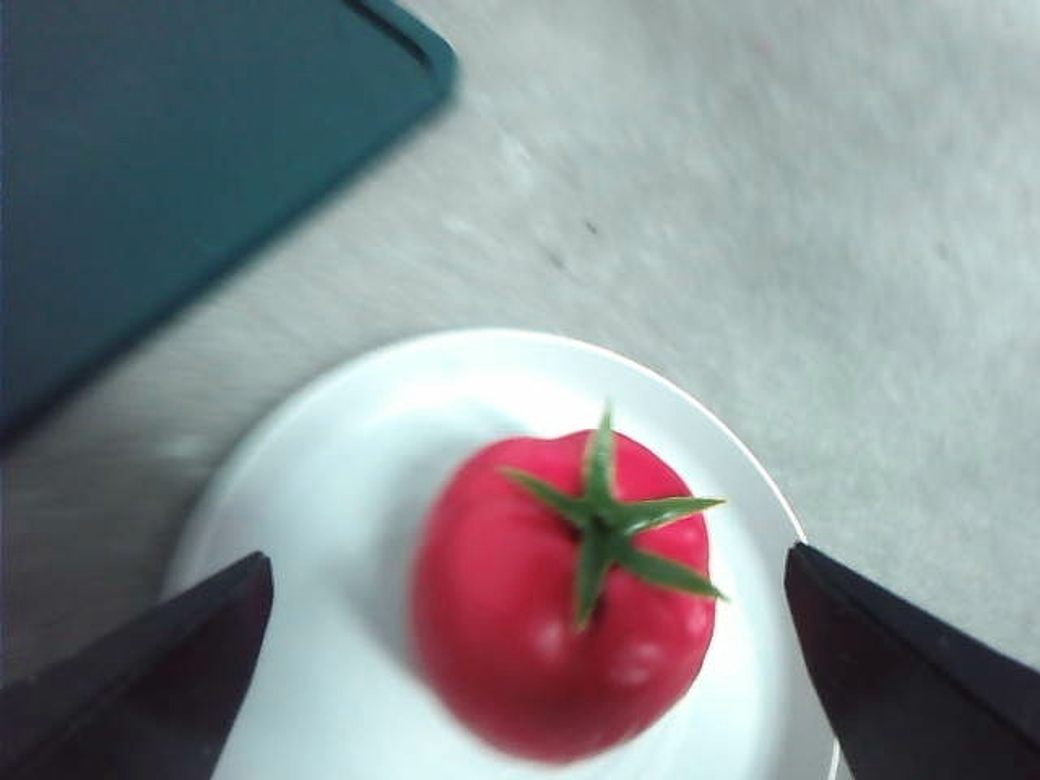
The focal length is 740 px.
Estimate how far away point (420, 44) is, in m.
0.314
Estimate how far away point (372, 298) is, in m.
0.262
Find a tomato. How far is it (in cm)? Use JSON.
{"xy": [564, 593], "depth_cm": 16.4}
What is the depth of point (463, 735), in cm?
20.5
